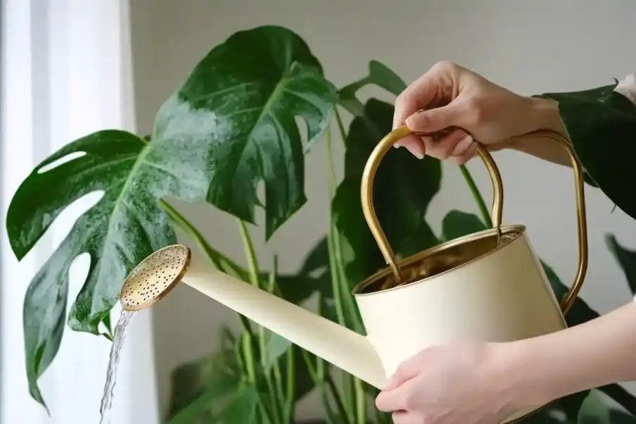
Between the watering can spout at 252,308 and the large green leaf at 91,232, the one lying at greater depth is the large green leaf.
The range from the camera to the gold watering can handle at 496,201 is 82.1 cm.
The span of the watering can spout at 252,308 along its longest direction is 22.6 cm.
